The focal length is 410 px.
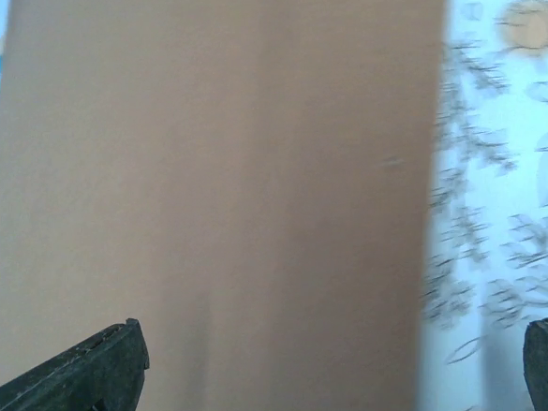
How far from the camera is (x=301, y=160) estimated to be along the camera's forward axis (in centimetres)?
16.4

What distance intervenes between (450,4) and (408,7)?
1.6 cm

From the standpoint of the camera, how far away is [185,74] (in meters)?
0.208

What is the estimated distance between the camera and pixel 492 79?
0.127 m

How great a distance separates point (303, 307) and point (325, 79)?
0.300ft

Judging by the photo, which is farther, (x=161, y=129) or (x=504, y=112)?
(x=161, y=129)

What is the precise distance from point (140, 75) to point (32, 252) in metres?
0.129

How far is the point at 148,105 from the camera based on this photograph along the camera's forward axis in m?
0.220

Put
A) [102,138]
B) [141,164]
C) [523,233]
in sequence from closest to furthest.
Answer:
[523,233] < [141,164] < [102,138]

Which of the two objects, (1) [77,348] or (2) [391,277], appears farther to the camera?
(2) [391,277]

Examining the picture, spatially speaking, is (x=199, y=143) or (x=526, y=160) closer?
(x=526, y=160)

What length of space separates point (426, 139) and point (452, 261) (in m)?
0.043

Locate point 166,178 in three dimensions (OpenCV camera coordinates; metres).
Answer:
(-0.052, -0.013, 0.207)

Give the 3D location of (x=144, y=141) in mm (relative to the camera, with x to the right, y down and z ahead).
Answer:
(-66, -33, 218)

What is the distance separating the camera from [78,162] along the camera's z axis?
0.248 metres

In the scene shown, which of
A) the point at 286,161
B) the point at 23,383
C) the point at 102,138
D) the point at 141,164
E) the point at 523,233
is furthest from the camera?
the point at 102,138

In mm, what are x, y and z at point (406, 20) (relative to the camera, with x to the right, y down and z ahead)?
(50, -71, 148)

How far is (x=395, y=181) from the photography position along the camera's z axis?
0.466 ft

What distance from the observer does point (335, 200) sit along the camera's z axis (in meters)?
0.155

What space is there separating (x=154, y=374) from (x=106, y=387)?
11.8 centimetres

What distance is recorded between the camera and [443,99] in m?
0.136

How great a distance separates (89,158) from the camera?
24.2cm

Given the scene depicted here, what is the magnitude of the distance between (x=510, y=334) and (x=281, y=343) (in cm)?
8.3
